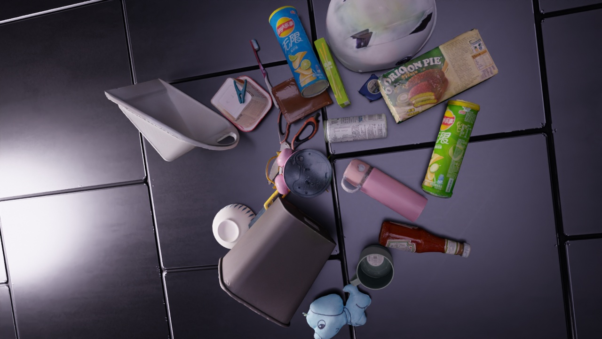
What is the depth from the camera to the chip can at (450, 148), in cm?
98.1
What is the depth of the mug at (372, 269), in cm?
101.6
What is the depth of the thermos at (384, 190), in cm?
101.4
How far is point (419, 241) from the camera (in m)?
0.983
